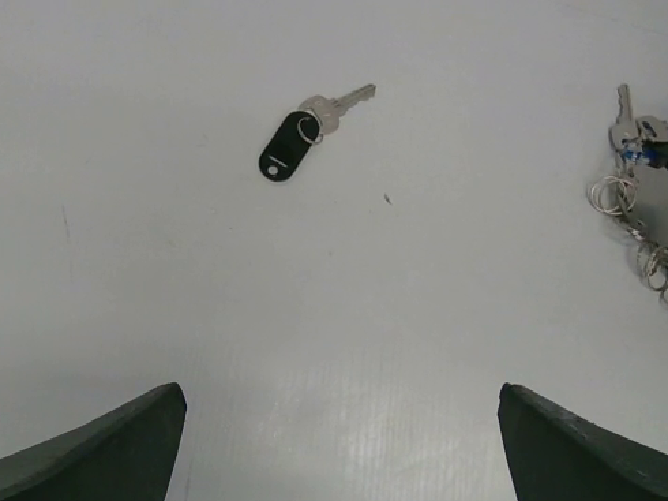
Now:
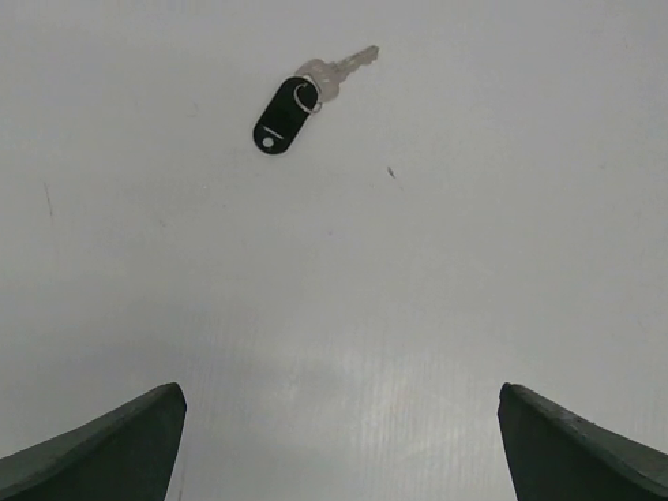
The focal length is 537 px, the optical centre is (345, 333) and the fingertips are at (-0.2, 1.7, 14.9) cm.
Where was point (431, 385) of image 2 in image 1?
[426, 399]
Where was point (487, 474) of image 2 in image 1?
[481, 486]
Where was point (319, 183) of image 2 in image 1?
[320, 208]
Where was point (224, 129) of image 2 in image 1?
[231, 158]
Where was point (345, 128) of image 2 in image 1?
[345, 158]
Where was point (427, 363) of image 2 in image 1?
[421, 378]
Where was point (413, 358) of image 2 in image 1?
[408, 373]
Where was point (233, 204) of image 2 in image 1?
[240, 227]
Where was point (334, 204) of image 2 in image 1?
[334, 227]
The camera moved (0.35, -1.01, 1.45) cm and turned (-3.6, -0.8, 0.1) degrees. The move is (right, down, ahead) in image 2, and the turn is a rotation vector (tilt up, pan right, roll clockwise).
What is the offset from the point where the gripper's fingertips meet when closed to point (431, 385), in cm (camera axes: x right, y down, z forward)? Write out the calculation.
Match in image 1: (426, 399)
Lens distortion: small
Corrected for the turn = (426, 399) rotated by (3.6, 0.8, -0.1) degrees = (433, 365)
Disparity in y = 365 − 385 = -20 px
Pixels from centre = 365 − 333 = 32 px
Depth = (focal length × move down − pixels from centre × move ahead) ÷ disparity = (537 × (-1.01) − 32 × 1.45) ÷ (-20) = (-542.37 − 46.4) ÷ (-20) = -588.77 ÷ (-20) = 29.4 cm
Right of the camera = (x − centre x) × depth ÷ focal length = (431 − 345) × 29.4 ÷ 537 = 4.7 cm
Down from the camera = (y − centre y) × depth ÷ focal length = (385 − 333) × 29.4 ÷ 537 = 2.8 cm
From the fingertips = (right, down, depth) − fingertips = (4.7, 2.8, 29.4) − (-0.2, 1.7, 14.9) = (4.9, 1.1, 14.5) cm
Is that point where the fingertips would close? no
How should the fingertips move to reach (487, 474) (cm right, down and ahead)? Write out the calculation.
Match in image 1: (481, 486)
Lens distortion: small
Corrected for the turn = (481, 486) rotated by (3.6, 0.8, -0.1) degrees = (487, 450)
Disparity in y = 450 − 474 = -24 px
Pixels from centre = 450 − 333 = 117 px
Depth = (focal length × move down − pixels from centre × move ahead) ÷ disparity = (537 × (-1.01) − 117 × 1.45) ÷ (-24) = (-542.37 − 169.65) ÷ (-24) = -712.02 ÷ (-24) = 29.7 cm
Right of the camera = (x − centre x) × depth ÷ focal length = (487 − 345) × 29.7 ÷ 537 = 7.9 cm
Down from the camera = (y − centre y) × depth ÷ focal length = (474 − 333) × 29.7 ÷ 537 = 7.8 cm
From the fingertips = (right, down, depth) − fingertips = (7.9, 7.8, 29.7) − (-0.2, 1.7, 14.9) = (8.1, 6.1, 14.8) cm
Is that point where the fingertips would close? no
